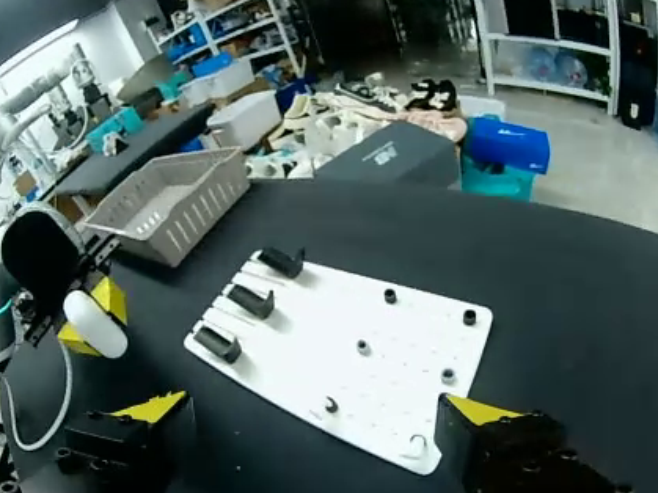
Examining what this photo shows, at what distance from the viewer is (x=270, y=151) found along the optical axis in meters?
1.280

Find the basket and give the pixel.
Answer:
[165,201]

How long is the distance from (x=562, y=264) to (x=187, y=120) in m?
1.545

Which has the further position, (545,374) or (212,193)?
(212,193)

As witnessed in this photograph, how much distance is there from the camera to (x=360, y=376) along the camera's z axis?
0.269 m

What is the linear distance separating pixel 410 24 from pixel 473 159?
346.7 cm

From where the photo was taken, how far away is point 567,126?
1928 mm

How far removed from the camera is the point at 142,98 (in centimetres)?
321.6

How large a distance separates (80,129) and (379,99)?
5.846 feet

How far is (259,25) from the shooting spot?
3039 millimetres

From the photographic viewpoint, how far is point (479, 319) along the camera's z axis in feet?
0.900

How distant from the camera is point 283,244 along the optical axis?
0.447 meters

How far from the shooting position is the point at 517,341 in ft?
0.838

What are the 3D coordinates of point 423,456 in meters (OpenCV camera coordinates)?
(0.073, 0.155, 0.204)

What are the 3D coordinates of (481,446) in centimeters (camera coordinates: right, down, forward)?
(4.0, 5.0, 6.6)

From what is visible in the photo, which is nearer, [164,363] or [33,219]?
[33,219]

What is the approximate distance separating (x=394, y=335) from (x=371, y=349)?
25mm

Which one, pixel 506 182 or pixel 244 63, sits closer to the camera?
pixel 506 182
